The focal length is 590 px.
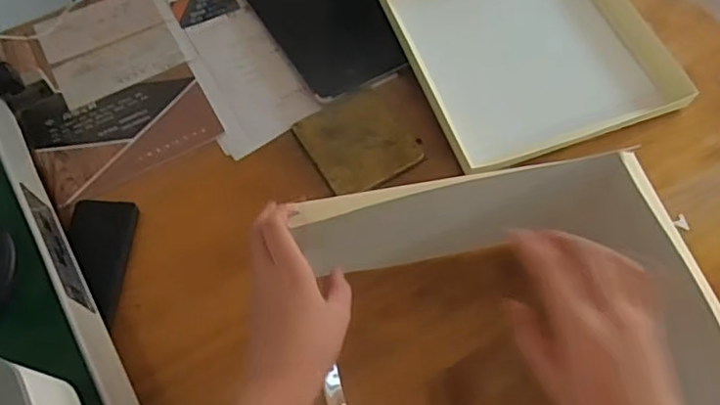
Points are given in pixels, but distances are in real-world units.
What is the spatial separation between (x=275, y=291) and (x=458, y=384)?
11.02 inches

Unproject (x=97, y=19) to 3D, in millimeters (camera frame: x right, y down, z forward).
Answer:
(-348, -243, 785)

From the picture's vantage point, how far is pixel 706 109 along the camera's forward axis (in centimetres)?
75.7

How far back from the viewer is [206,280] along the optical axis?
670 millimetres

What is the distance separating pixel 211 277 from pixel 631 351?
0.467 m

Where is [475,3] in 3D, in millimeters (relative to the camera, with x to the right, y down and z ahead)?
(160, -275, 819)

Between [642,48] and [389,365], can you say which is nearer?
[389,365]

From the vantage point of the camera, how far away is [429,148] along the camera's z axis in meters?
0.723

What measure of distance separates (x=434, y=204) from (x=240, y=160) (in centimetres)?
26.1

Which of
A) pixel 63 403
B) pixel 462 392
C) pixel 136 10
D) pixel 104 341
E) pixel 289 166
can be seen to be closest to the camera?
pixel 63 403

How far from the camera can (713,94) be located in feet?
2.495

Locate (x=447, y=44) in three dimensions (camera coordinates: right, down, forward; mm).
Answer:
(118, -212, 796)

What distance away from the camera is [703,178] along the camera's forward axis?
2.384 feet

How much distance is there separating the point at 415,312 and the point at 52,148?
1.527 ft

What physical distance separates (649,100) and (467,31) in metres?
0.248

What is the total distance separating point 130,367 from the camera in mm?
625

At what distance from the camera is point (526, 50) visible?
0.799 m

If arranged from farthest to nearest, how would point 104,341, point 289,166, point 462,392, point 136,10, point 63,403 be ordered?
point 136,10 → point 289,166 → point 462,392 → point 104,341 → point 63,403

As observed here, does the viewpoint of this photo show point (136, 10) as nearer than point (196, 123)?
No

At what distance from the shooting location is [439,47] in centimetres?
79.4

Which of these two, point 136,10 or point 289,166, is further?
point 136,10

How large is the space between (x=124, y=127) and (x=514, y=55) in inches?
20.08

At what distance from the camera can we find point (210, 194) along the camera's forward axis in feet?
2.265
